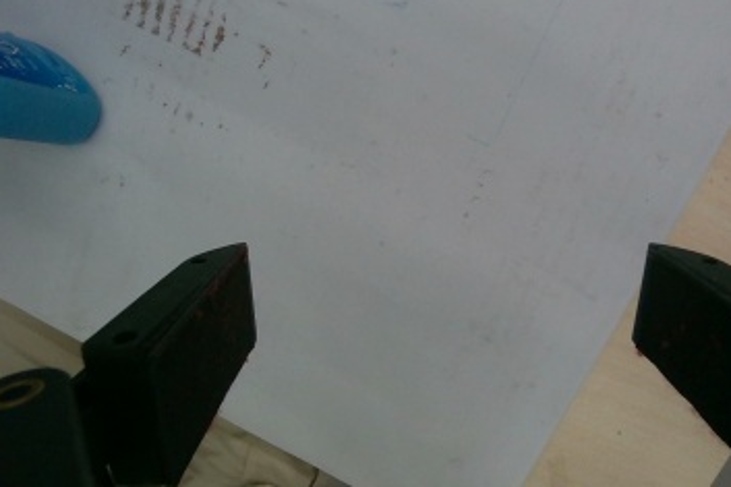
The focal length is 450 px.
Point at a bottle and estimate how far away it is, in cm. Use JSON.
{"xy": [19, 88], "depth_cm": 26.6}
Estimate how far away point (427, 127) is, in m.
0.296
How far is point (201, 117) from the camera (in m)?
0.314
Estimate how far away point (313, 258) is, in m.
0.316
